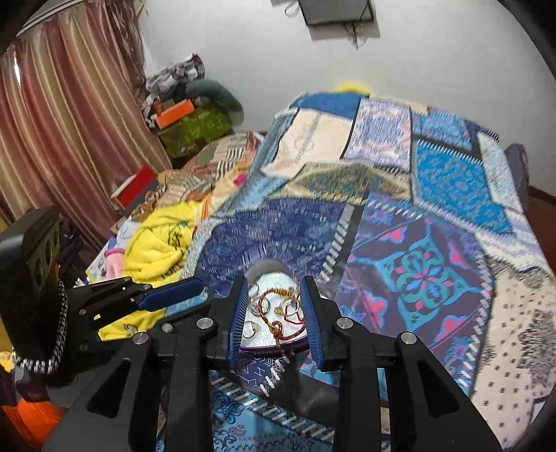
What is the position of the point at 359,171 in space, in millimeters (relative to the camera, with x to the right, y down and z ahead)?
(164, -109, 367)

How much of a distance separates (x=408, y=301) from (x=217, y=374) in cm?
20.9

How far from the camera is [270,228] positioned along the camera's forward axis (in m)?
0.297

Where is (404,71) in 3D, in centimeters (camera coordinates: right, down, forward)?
(75.9, -90.2, 79.1)

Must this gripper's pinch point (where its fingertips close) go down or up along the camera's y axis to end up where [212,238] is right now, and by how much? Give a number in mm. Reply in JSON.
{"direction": "up", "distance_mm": 23}

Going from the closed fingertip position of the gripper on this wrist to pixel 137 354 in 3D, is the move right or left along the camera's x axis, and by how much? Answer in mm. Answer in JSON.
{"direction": "left", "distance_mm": 49}

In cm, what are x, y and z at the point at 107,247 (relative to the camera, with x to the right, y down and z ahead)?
(-75.2, 8.1, 77.7)

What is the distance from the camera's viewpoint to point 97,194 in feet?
4.016

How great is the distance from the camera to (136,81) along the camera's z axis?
1.318 m

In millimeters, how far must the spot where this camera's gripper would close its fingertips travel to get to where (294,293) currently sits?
86

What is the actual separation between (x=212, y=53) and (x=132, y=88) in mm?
802

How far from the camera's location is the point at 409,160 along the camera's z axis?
0.414 metres

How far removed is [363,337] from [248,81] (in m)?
1.687

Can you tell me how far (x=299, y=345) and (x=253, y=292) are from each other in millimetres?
75

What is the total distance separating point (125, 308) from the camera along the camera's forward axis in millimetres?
133

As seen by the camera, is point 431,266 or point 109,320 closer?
point 109,320

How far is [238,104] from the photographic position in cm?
146.6

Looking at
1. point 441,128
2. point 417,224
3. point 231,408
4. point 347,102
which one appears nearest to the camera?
point 231,408

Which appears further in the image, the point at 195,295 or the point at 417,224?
the point at 417,224

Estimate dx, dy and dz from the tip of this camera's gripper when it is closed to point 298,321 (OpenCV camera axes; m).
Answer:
(0.024, 0.048, 0.056)

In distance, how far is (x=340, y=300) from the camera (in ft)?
0.693

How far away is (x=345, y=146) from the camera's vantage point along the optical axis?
0.492 m

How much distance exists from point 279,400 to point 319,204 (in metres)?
0.242

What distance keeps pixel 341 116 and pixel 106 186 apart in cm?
171.2

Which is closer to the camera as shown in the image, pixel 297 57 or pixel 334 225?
pixel 334 225

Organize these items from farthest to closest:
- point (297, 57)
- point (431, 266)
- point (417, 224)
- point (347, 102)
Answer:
point (297, 57), point (347, 102), point (417, 224), point (431, 266)

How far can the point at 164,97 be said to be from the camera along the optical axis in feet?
3.917
